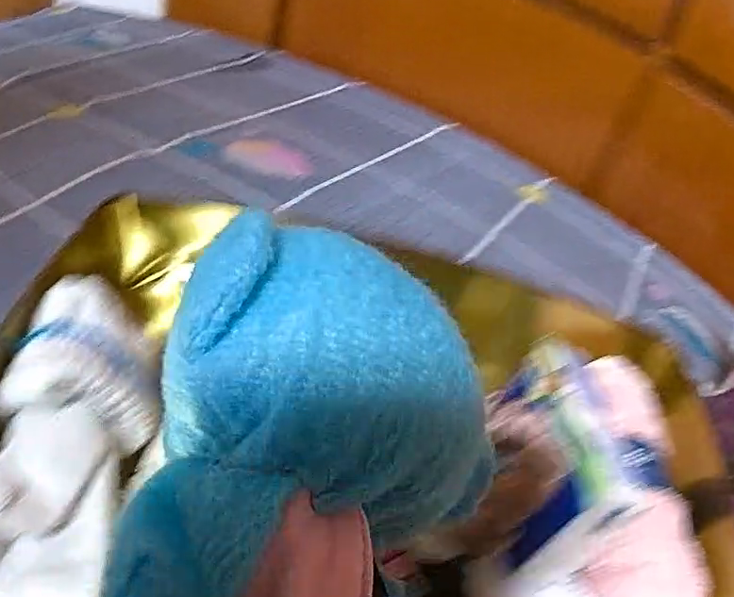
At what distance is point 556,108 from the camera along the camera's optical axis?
0.51 m

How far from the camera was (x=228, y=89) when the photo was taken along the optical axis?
1.569 feet

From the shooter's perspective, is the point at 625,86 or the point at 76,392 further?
the point at 625,86

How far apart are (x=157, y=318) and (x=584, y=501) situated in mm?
184

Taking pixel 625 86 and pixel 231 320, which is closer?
pixel 231 320

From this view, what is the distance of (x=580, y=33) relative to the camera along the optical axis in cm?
46.0

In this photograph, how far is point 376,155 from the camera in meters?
0.43

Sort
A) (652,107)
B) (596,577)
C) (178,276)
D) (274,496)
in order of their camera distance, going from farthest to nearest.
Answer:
(652,107), (178,276), (596,577), (274,496)

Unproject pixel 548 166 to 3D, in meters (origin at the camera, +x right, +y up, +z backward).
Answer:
(0.177, 0.131, -0.533)

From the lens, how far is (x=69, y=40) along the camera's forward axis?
53.2cm

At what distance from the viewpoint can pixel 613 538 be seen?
0.18 m

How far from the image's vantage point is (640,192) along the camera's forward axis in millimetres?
494

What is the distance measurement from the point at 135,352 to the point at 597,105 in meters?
0.46

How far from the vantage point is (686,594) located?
0.544 feet

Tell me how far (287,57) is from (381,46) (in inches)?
3.97

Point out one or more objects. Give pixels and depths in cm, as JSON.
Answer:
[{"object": "blue plush toy", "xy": [311, 401], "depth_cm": 8.7}]

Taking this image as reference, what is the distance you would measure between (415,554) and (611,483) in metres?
0.06

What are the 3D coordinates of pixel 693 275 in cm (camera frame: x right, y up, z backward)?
(28.6, 3.2, -44.9)
